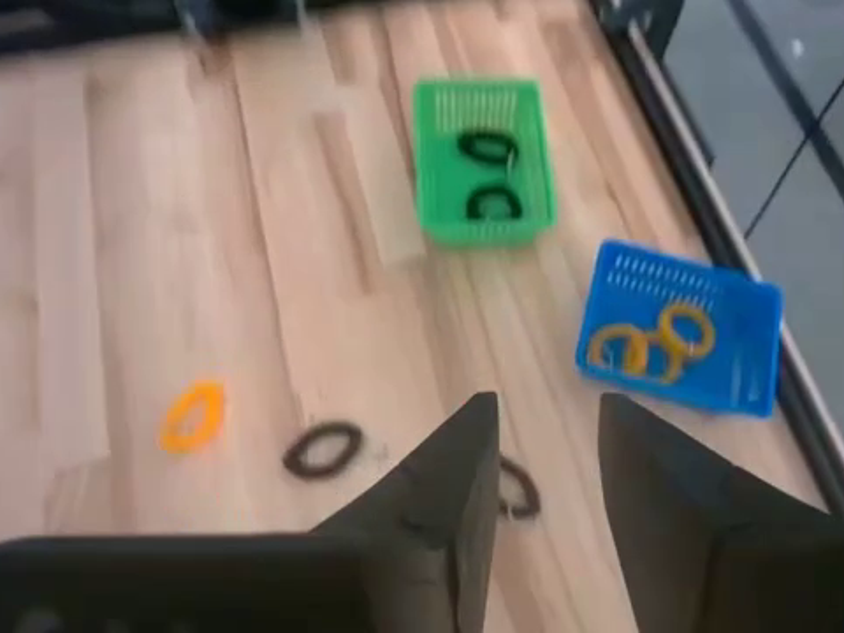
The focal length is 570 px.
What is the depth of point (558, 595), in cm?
41.8
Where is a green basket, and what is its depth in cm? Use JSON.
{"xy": [459, 106], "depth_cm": 53.4}
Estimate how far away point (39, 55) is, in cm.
55.3
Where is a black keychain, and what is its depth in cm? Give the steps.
Location: (306, 472)
Edge pixels: (298, 476), (350, 423)
Span in pixels = √((350 − 298)² + (476 − 423)²) = 74 px
Actual span ≈ 5.4 cm
Distance = focal length × actual span / span in pixels = 570 × 5.4 / 74 = 41.6 cm
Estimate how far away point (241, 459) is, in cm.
43.3
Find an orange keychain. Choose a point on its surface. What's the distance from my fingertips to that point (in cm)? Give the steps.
Where the fingertips would meet: at (554, 416), depth ≈ 10.9 cm
Orange keychain: at (206, 392), depth ≈ 44.9 cm
Forward = object depth − fingertip depth = 44.9 − 10.9 = 34.0 cm
Right of the fingertips ≈ -24.2 cm
Down from the fingertips ≈ 4.0 cm
Total distance = √(forward² + right² + down²) = √(34.0² + (-24.2)² + 4.0²) = 41.9 cm
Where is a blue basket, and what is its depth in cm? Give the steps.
Location: (642, 280)
Edge pixels: (667, 398), (701, 267)
Span in pixels = √((701 − 667)² + (398 − 267)²) = 135 px
Actual span ≈ 11.3 cm
Distance = focal length × actual span / span in pixels = 570 × 11.3 / 135 = 47.7 cm
